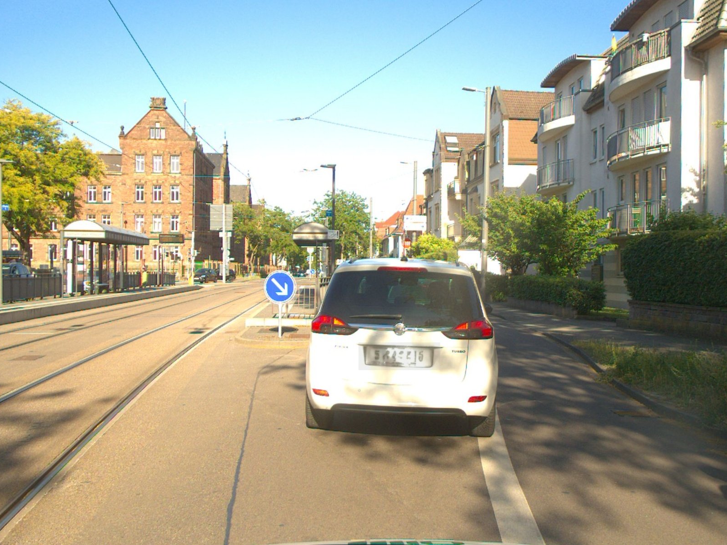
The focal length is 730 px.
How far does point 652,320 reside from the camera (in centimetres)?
1812

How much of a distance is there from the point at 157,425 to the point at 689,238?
13073 mm

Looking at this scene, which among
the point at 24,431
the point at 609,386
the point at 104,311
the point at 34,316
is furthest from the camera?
the point at 104,311

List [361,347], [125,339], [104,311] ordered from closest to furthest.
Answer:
1. [361,347]
2. [125,339]
3. [104,311]

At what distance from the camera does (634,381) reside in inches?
404

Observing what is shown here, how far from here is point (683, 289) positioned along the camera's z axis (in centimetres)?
1640

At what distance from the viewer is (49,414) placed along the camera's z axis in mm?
7843

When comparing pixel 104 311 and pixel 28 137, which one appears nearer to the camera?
pixel 104 311

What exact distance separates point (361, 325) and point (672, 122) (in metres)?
22.7

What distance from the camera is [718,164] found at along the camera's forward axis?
2389cm

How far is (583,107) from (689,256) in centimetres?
2009

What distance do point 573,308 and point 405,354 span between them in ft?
59.9

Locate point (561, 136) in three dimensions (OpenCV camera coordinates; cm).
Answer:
(1007, -658, 3712)

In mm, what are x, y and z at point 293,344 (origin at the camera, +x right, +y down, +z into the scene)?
(-1403, 1365, 14704)

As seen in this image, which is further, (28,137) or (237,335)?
(28,137)

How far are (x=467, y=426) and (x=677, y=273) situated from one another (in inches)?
453

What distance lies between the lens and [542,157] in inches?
1591

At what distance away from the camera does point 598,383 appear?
424 inches

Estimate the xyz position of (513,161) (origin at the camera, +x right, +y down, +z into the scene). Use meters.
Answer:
(10.18, -7.18, 49.81)

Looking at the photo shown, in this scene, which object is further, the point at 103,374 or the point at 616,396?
the point at 103,374

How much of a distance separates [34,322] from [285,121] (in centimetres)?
903

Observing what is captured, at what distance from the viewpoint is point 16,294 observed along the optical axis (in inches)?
1022

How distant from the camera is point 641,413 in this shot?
28.1 feet
